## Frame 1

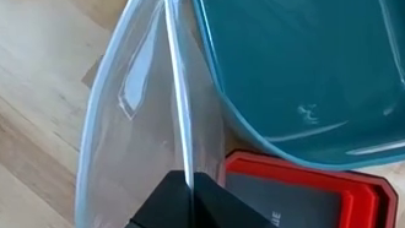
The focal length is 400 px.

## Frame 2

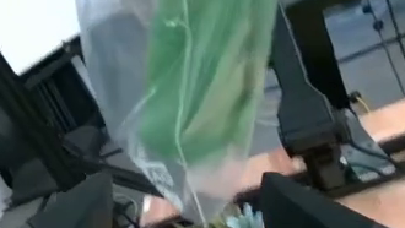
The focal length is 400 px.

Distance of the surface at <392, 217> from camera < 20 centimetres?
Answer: no
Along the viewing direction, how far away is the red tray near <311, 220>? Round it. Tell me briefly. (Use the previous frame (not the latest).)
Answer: Estimated at 29 centimetres.
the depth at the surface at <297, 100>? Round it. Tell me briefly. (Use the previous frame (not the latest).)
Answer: Close to 31 centimetres.
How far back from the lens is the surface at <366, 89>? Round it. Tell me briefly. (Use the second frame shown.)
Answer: The surface at <366, 89> sits about 238 centimetres away.
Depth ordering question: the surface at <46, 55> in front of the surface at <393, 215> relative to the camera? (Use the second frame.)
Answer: no
